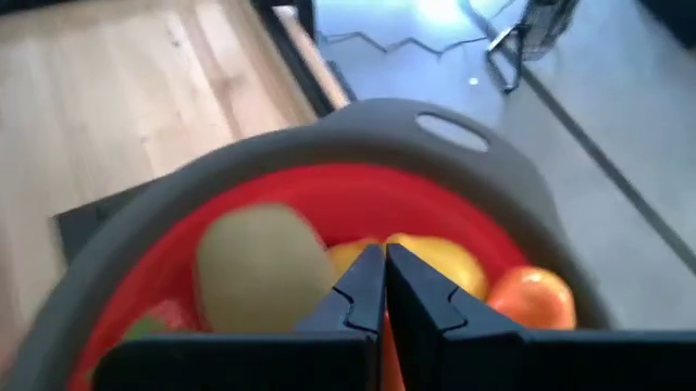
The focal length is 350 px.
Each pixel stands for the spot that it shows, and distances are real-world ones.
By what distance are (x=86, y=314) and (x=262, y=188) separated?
7.4cm

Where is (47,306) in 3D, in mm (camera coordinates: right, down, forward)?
(-96, 35, 108)

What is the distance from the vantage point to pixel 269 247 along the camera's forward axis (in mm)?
121

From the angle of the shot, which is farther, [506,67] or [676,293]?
[506,67]

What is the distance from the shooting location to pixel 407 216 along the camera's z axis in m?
0.165

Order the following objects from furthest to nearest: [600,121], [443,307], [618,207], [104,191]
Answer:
[600,121]
[618,207]
[104,191]
[443,307]

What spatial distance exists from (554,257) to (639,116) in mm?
1919

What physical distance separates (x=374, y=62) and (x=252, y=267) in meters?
1.599

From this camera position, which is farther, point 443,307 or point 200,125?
point 200,125

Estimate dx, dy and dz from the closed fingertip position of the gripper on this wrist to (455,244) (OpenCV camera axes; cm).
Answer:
(3.3, 0.3, 4.3)

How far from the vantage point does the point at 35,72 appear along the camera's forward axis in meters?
0.402

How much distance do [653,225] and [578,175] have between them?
32.5cm

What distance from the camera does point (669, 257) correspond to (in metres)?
1.282

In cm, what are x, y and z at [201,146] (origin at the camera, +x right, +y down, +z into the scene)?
(-16.7, -5.4, 38.1)

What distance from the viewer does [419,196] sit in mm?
160

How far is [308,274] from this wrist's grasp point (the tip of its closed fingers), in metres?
0.029

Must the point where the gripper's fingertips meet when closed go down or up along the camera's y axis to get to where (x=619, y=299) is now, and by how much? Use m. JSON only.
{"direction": "down", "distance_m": 0.337}

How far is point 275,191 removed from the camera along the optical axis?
155 mm

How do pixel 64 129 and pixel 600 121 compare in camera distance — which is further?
pixel 600 121

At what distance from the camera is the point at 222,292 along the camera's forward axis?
0.116m

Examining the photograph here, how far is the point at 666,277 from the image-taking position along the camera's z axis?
4.096ft

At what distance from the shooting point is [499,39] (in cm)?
167.0

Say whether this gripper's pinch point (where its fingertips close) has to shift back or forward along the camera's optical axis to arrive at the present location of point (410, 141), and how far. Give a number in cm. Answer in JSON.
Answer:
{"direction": "forward", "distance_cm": 3.8}

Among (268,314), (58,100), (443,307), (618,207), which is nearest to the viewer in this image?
(443,307)

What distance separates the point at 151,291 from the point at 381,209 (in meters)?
0.100

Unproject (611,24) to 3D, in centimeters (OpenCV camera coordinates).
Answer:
(136.1, -91.2, 185.0)

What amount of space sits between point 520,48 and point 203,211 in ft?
5.509
